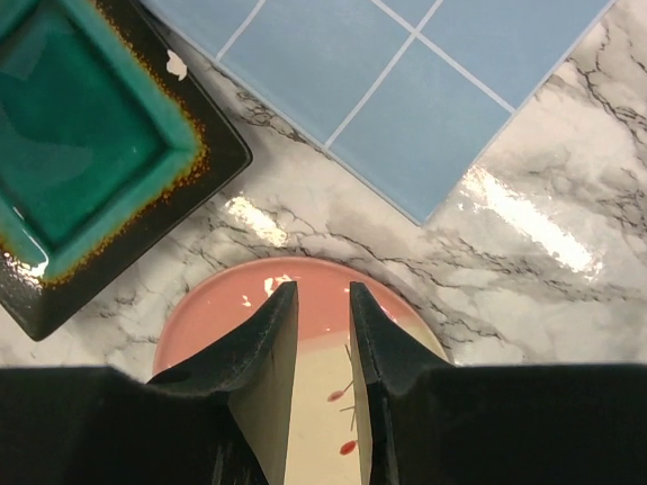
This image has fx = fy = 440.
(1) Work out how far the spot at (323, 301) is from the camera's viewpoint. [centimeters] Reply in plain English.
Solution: The spot at (323, 301) lies at roughly 28.0 centimeters from the camera.
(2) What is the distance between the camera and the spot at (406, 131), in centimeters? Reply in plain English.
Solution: Along the camera's viewing axis, the spot at (406, 131) is 25.2 centimeters out.
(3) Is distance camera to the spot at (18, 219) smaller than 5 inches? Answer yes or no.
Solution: No
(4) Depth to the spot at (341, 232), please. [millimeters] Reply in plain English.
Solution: The range from the camera to the spot at (341, 232) is 276 millimeters.
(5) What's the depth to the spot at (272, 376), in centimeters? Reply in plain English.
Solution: Along the camera's viewing axis, the spot at (272, 376) is 10.2 centimeters out.
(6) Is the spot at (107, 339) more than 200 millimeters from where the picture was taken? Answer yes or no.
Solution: Yes
